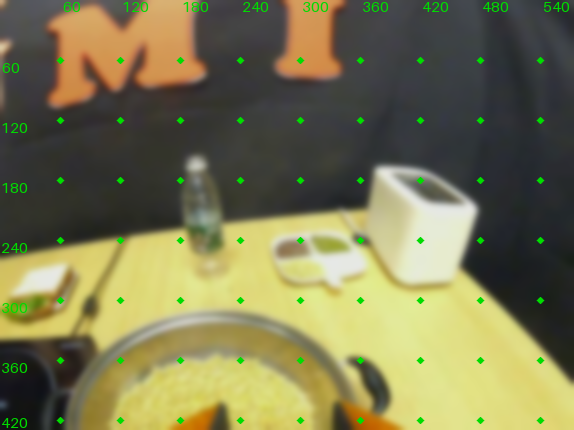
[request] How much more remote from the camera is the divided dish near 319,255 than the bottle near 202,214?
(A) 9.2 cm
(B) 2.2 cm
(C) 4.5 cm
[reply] (A)
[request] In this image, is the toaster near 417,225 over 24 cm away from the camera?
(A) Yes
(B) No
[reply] (A)
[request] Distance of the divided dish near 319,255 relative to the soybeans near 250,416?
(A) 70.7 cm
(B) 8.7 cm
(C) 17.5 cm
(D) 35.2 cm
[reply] (D)
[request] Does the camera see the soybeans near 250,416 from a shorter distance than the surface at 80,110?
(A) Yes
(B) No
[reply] (A)
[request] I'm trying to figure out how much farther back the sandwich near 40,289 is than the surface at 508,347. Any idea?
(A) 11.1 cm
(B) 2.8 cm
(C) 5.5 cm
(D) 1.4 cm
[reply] (C)
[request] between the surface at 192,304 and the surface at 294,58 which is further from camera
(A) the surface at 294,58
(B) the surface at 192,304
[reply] (A)
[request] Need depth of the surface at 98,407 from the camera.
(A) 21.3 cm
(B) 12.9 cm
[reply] (A)
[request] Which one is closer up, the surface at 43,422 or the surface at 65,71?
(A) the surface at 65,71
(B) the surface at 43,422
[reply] (B)
